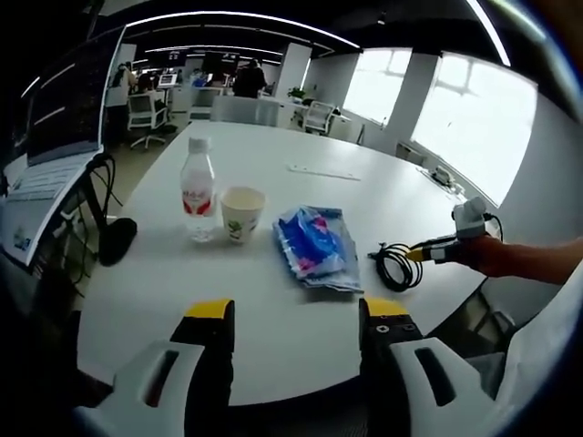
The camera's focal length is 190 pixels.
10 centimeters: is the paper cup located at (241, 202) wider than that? no
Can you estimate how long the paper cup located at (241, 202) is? about 8.8 centimeters
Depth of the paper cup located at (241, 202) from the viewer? about 30.5 centimeters
